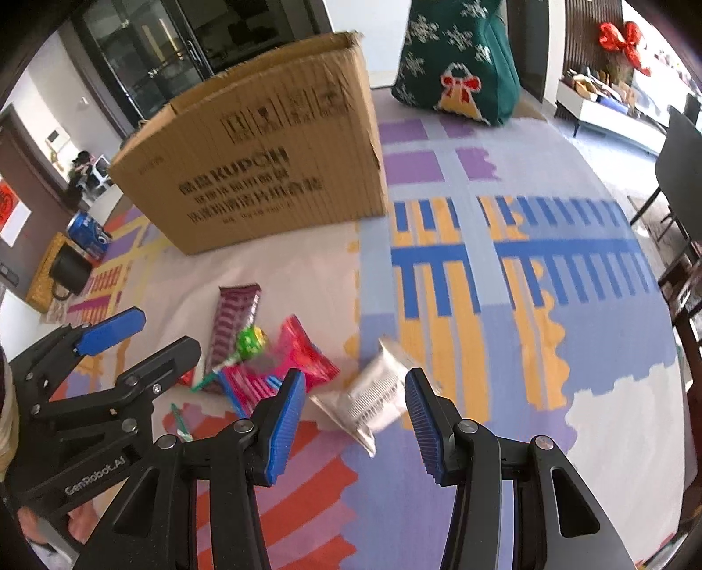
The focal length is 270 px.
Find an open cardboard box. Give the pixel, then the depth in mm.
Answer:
[259,171], 176 mm

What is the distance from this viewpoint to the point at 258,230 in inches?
9.46

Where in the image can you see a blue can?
(87,234)

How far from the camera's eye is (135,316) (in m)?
0.144

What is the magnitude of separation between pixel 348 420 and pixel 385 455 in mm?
38

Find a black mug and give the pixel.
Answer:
(68,269)

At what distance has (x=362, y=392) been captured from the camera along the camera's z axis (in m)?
0.144

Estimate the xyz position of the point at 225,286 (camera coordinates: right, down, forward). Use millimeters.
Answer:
(-123, -15, 236)

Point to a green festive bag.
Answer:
(456, 57)

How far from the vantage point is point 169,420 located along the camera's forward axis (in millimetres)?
187

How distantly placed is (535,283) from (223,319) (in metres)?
0.256

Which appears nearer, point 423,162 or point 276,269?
point 276,269

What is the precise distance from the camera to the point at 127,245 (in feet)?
1.130

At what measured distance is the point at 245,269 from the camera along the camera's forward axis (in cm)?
24.0

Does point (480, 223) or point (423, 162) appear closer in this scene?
point (480, 223)

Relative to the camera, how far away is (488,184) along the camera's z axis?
22.9 centimetres

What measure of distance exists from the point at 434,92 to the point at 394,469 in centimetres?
40.4

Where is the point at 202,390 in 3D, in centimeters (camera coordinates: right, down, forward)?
(-12.3, 7.2, 18.6)

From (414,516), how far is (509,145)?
1.254 feet

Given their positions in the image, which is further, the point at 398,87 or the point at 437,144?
the point at 398,87

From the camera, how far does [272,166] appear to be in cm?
17.3

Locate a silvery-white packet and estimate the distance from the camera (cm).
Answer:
[373, 394], 14.4 cm
